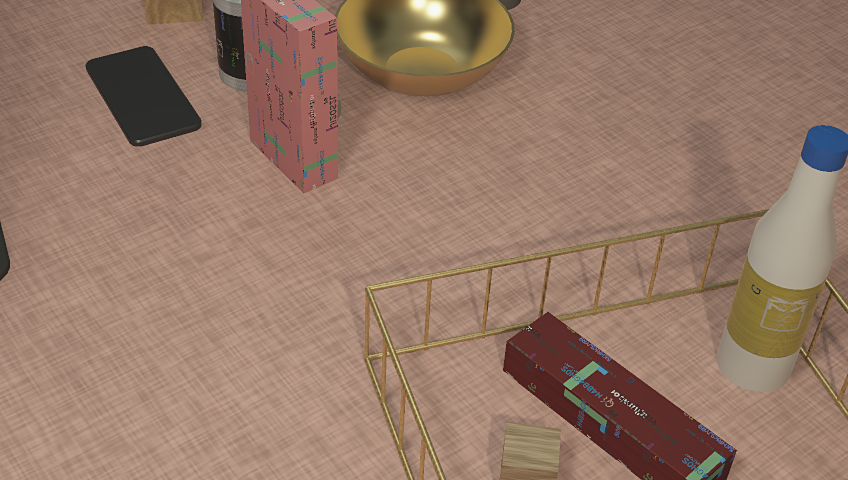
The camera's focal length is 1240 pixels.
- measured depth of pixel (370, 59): 1.275 m
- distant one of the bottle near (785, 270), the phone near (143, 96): the phone
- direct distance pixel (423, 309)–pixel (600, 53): 0.429 m
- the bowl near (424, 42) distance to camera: 1.309 m
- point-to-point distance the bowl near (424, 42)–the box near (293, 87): 0.284 m
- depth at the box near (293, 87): 1.060 m
